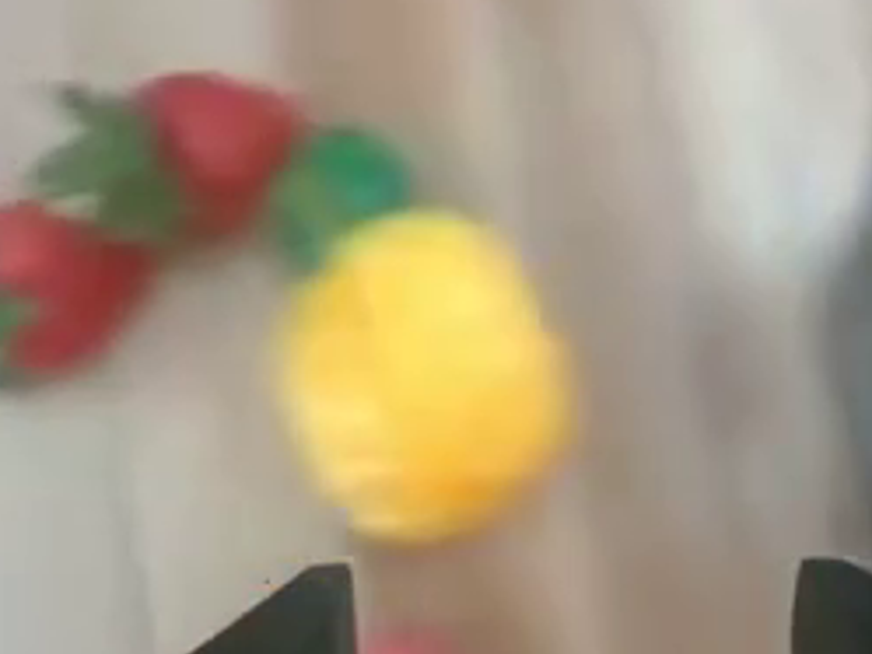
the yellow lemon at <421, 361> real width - 46 millimetres.
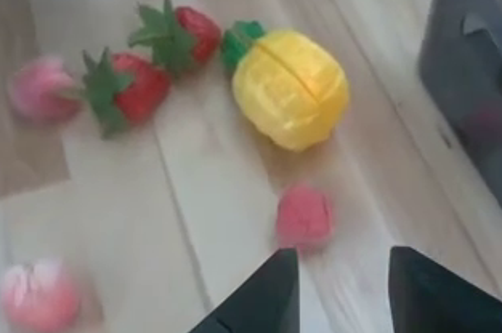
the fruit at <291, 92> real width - 46 millimetres.
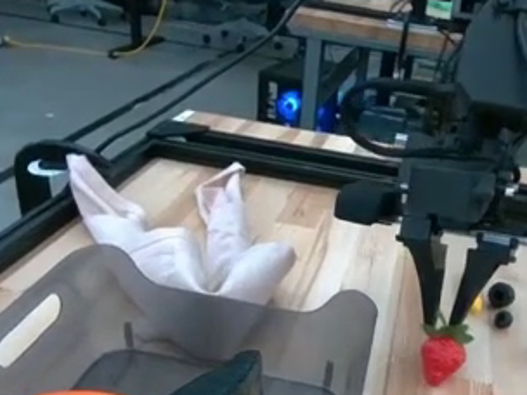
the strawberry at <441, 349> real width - 32 millimetres.
